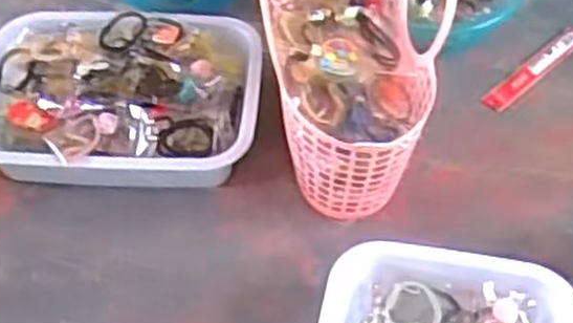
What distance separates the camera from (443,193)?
2.741 ft

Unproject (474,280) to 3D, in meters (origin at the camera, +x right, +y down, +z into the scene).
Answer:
(0.164, 0.104, 0.702)

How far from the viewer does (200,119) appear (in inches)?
31.24

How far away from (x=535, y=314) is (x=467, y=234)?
13.7cm

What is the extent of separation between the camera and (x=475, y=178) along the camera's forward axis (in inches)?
33.36

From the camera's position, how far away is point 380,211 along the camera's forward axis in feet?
2.688

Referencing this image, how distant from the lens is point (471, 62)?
93.8 centimetres

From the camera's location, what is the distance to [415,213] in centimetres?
82.0

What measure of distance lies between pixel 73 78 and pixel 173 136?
0.124m

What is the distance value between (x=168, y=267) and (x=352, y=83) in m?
0.249

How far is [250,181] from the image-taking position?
83.9 cm

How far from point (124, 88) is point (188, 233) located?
0.156m

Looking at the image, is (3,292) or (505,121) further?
(505,121)

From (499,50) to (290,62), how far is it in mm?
314

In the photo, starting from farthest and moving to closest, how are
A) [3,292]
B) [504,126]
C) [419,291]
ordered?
[504,126]
[3,292]
[419,291]

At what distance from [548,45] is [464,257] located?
0.370 meters

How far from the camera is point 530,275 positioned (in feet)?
2.257

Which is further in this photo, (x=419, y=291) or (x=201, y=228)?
(x=201, y=228)

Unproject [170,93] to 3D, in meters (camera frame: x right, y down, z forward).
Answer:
(-0.115, -0.067, 0.794)

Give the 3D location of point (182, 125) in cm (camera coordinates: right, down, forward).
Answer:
(-10.1, -3.5, 78.8)

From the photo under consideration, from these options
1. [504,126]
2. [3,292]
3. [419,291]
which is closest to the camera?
[419,291]

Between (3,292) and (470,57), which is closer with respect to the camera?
(3,292)

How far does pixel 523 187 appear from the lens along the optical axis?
2.748ft
